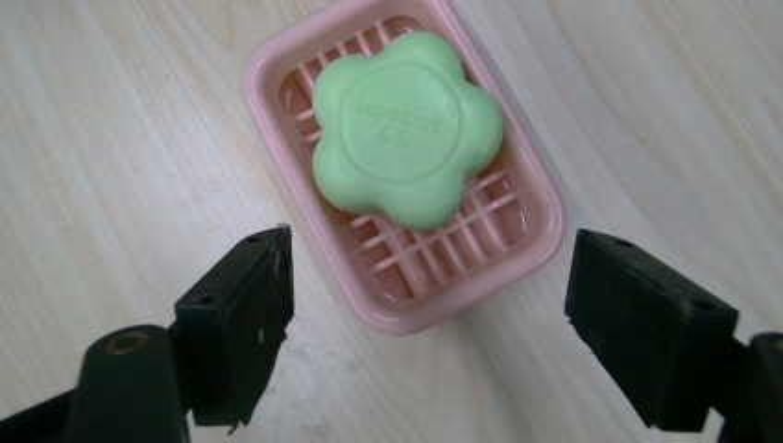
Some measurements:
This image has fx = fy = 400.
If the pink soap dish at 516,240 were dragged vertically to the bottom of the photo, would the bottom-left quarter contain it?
no
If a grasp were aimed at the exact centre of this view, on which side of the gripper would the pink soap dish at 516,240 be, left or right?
right
